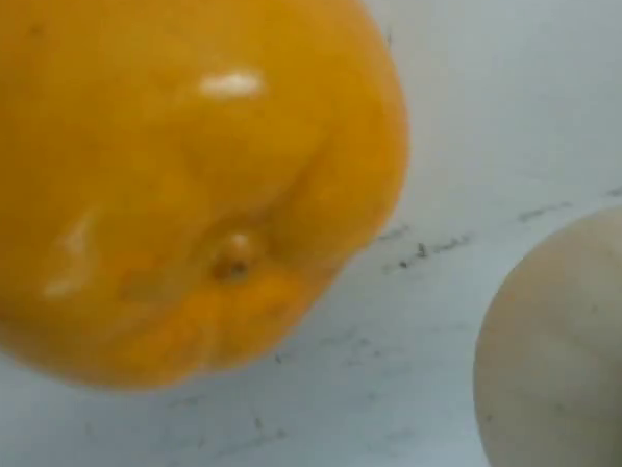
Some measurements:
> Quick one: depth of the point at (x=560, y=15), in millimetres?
171
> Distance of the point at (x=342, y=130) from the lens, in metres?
0.131
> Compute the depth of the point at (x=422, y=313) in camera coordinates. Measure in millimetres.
193
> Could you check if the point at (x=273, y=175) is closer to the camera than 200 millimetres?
Yep.
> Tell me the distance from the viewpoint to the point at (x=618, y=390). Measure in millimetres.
122
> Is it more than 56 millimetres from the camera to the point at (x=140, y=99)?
Yep.
